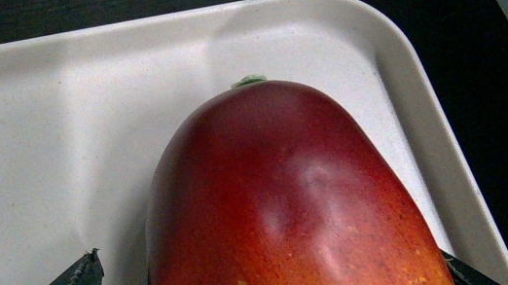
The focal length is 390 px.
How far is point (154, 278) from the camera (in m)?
0.081
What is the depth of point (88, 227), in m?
0.118
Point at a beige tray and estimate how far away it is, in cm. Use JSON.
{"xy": [28, 151], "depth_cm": 12.5}
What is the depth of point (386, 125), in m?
0.127
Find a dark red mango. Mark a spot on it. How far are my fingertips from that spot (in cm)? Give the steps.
Where the fingertips would meet: pixel (256, 256), depth ≈ 10.0 cm
Dark red mango: pixel (309, 249), depth ≈ 6.7 cm
Ahead = object depth - fingertip depth = 6.7 - 10.0 = -3.3 cm
Right of the fingertips ≈ 0.6 cm
Down from the fingertips ≈ -0.9 cm
Straight-line distance = √(ahead² + right² + down²) = √((-3.3)² + 0.6² + (-0.9)²) = 3.5 cm
